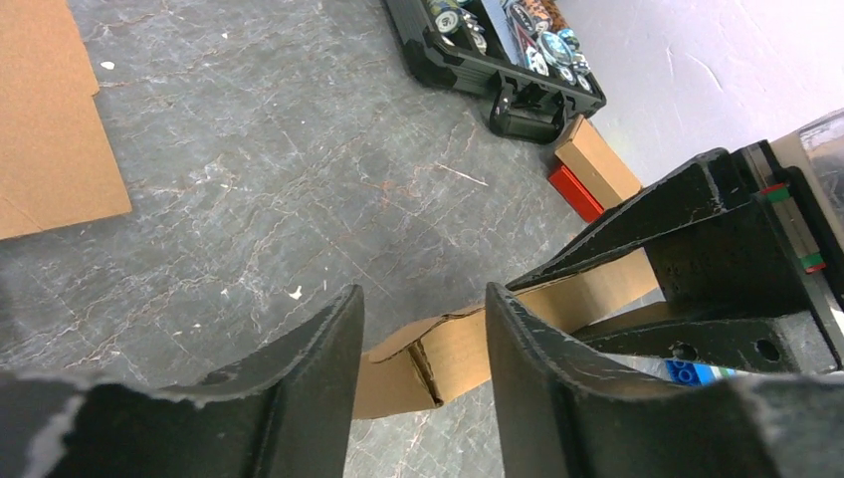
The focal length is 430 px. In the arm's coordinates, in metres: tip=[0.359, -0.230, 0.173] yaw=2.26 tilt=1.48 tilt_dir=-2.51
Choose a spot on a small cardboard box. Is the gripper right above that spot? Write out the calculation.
Small cardboard box: at (63, 188)
Where the gripper would land: (286, 393)
Offset right in the picture: about -0.133 m
Offset up in the picture: about 0.064 m
Picture right, in the arm's axes = (cos(yaw), sin(yaw)) = (cos(2.26), sin(2.26)) = (-0.636, 0.772)
Picture up, in the arm's axes = (-sin(yaw), cos(yaw)) = (-0.772, -0.636)
Move = offset right * picture right + offset up * picture up = -0.133 * (-0.636, 0.772) + 0.064 * (-0.772, -0.636) = (0.035, -0.143) m
Target = tip + move = (0.359, -0.230) + (0.035, -0.143) = (0.394, -0.373) m
Length of the move = sqrt(0.035^2 + (-0.143)^2) = 0.147 m
Lined up (within 0.02 m)? 0.147 >= 0.02, so no
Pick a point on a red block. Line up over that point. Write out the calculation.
Red block: at (569, 188)
Where the gripper would land: (286, 393)
Offset right in the picture: about 0.306 m
Offset up in the picture: about 0.283 m
Picture right, in the arm's axes = (cos(yaw), sin(yaw)) = (cos(2.26), sin(2.26)) = (-0.636, 0.772)
Picture up, in the arm's axes = (-sin(yaw), cos(yaw)) = (-0.772, -0.636)
Move = offset right * picture right + offset up * picture up = 0.306 * (-0.636, 0.772) + 0.283 * (-0.772, -0.636) = (-0.413, 0.056) m
Target = tip + move = (0.359, -0.230) + (-0.413, 0.056) = (-0.054, -0.174) m
Length of the move = sqrt((-0.413)^2 + 0.056^2) = 0.417 m
Lined up already (within 0.02 m)? 0.417 >= 0.02, so no
